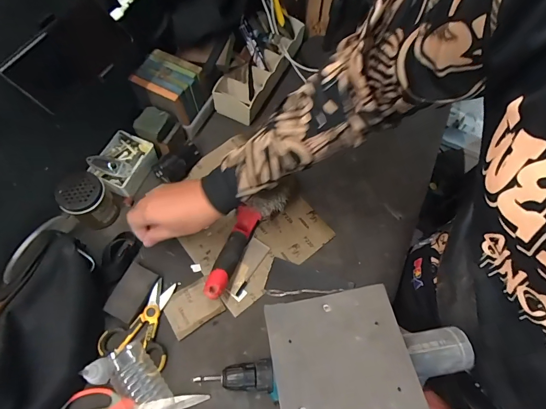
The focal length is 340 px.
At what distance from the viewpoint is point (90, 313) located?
0.505 metres

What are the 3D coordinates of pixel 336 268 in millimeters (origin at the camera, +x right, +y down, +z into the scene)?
(112, 114, 597)

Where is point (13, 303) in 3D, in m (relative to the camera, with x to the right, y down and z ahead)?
(-0.332, 0.127, 0.434)

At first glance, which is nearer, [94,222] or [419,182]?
[94,222]

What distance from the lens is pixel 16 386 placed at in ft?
1.336

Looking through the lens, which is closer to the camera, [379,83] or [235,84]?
[379,83]

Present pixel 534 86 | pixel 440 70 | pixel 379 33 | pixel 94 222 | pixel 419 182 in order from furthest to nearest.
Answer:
pixel 419 182 > pixel 94 222 > pixel 379 33 > pixel 440 70 > pixel 534 86

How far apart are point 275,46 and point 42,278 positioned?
23.56 inches

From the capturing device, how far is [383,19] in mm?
326

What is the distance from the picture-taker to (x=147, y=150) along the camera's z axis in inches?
24.44

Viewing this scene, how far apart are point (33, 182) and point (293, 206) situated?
42.1cm

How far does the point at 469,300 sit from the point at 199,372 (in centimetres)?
38.8

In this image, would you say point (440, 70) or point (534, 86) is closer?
point (534, 86)

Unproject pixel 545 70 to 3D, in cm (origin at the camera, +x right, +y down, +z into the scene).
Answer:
(16.3, -8.0, 20.3)

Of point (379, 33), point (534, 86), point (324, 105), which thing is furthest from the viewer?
point (324, 105)

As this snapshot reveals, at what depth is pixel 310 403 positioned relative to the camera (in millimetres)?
254

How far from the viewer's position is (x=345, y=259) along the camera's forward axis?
605 millimetres

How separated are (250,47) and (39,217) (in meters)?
0.506

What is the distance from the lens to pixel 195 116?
66.3 centimetres

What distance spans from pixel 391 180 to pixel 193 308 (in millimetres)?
449

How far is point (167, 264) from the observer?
57.7cm

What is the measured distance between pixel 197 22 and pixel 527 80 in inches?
20.88

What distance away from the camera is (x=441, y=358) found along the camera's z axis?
0.927ft
